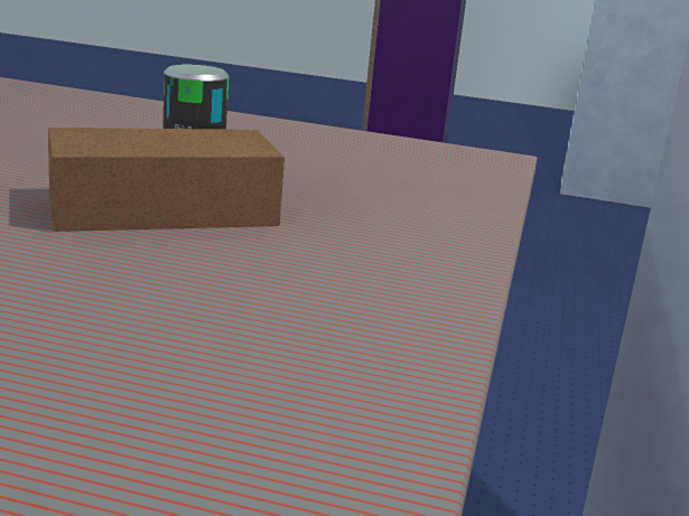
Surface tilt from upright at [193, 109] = 0°
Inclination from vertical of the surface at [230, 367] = 90°
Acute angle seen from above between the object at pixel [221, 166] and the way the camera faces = 69°
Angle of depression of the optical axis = 21°
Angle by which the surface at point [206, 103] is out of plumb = 0°
